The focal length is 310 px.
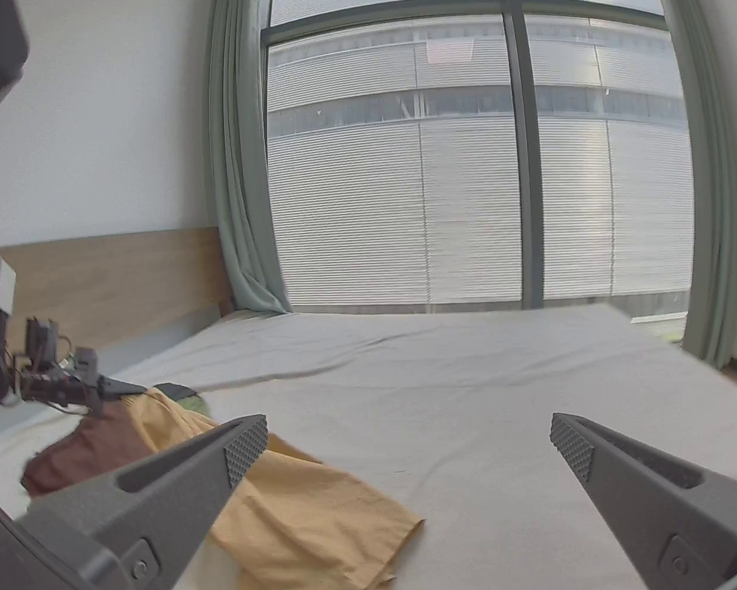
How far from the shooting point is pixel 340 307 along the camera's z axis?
1644 mm

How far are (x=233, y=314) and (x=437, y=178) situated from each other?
1.26m

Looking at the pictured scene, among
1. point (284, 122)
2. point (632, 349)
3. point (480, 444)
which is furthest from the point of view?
point (284, 122)

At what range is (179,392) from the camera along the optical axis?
30.31 inches

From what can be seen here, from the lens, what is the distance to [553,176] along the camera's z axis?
1202 mm

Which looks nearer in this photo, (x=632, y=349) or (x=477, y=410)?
(x=477, y=410)

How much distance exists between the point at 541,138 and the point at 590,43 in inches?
25.51

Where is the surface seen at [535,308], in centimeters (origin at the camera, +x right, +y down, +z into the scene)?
(79.6, 7.9, 133.6)

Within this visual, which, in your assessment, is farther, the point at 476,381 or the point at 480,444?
the point at 476,381

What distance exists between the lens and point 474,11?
45.36 inches

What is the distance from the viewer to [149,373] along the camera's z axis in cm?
94.5

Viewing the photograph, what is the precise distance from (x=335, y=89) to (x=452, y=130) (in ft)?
2.17

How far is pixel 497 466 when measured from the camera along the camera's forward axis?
48.2 cm

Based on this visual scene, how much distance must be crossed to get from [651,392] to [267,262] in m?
1.64

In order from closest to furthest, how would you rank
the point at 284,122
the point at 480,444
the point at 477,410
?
1. the point at 480,444
2. the point at 477,410
3. the point at 284,122

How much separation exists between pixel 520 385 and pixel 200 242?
1537 millimetres

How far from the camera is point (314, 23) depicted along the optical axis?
4.361ft

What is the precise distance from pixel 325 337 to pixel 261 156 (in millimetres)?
961

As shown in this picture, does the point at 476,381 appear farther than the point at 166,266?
No

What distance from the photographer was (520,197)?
1.32m

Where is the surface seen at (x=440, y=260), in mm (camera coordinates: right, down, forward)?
(356, -171, 1493)

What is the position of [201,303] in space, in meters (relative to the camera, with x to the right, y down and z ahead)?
(-0.840, 0.054, 1.468)

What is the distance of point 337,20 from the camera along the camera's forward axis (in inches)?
50.99
